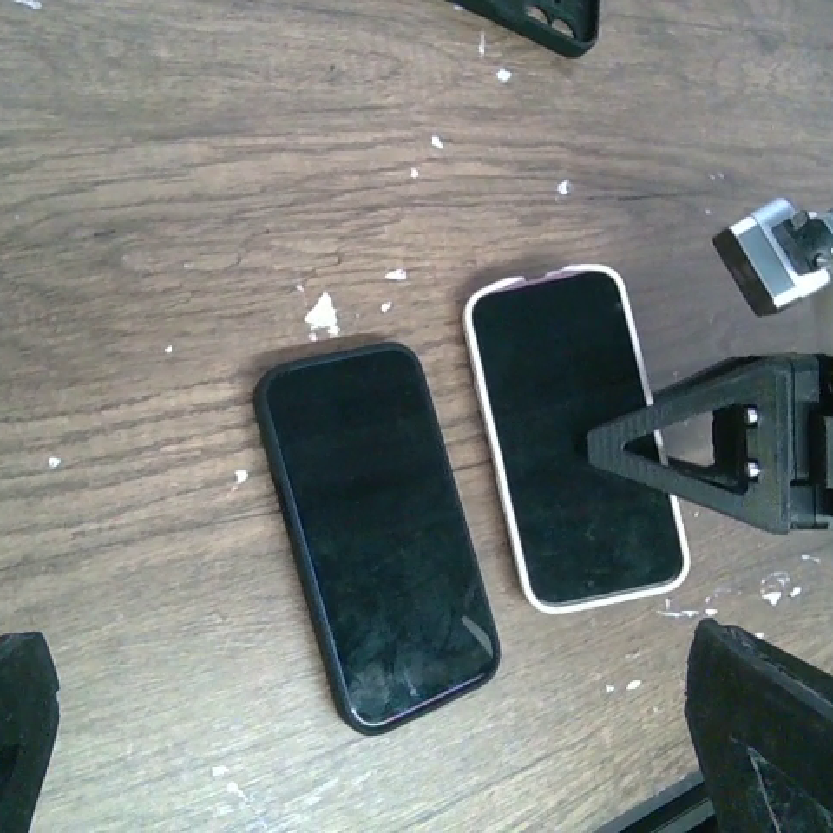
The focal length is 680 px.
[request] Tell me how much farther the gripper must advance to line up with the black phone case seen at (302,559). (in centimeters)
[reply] Close to 14.7 centimeters.
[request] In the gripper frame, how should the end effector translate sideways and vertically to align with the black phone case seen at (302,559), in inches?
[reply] Move the gripper 1.0 inches left and 3.5 inches down.
